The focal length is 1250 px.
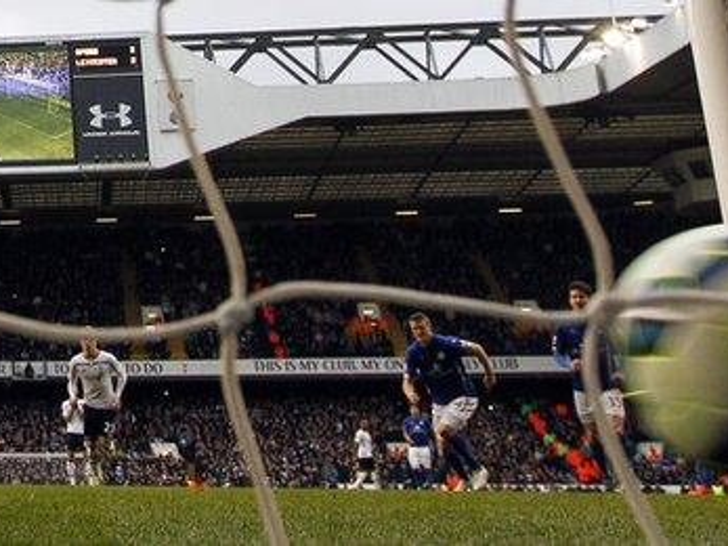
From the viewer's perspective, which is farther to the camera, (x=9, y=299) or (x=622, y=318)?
(x=9, y=299)

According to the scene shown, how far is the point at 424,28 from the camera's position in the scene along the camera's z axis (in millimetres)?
21895

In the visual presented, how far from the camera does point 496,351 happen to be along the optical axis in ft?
78.1

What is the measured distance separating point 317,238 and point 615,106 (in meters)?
8.59

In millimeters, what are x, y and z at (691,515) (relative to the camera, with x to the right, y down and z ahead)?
(1845, 1372, 7284)

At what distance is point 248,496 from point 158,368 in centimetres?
1474

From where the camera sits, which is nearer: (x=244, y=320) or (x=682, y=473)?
(x=244, y=320)

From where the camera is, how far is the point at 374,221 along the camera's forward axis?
27077 mm

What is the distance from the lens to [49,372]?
72.5 feet

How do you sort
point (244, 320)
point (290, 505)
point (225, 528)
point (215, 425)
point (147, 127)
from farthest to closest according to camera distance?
point (215, 425), point (147, 127), point (290, 505), point (225, 528), point (244, 320)

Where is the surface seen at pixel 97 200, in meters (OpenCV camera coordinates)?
(-5.13, -1.40, 23.81)

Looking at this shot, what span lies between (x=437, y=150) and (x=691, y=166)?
458 centimetres

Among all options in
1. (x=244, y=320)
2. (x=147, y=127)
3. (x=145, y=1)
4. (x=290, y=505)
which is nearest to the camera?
(x=244, y=320)

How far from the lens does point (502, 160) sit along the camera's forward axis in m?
23.0

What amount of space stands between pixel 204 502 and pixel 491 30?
16.0 m

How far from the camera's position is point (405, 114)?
64.2ft

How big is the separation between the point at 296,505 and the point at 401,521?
1113 millimetres

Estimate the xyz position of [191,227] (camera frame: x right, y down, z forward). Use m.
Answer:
(-3.66, -0.96, 26.47)

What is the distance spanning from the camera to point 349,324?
2449 cm

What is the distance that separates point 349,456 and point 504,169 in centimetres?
605

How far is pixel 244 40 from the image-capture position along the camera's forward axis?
71.2 ft

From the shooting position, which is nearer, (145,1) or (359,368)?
(145,1)

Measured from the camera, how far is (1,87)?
64.1 feet
